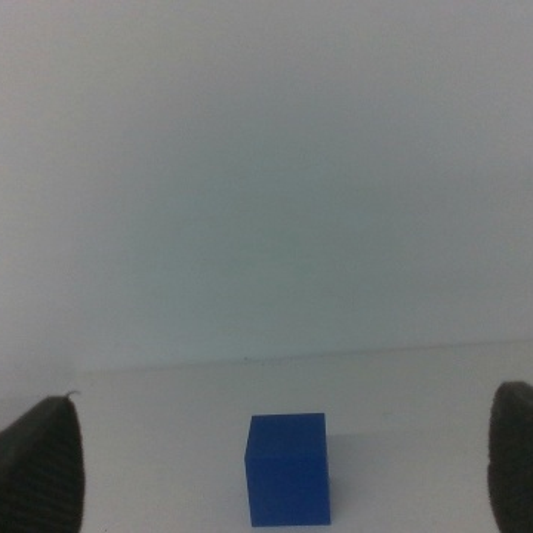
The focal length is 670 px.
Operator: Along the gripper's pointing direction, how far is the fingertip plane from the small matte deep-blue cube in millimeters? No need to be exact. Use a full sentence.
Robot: Counting only the direction the gripper points, the small matte deep-blue cube is ahead of the jaw tips by 241 mm.
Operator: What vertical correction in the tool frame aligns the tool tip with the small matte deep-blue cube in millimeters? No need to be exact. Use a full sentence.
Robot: The up/down offset of the small matte deep-blue cube from the tool axis, in the gripper's frame, is 184 mm down.
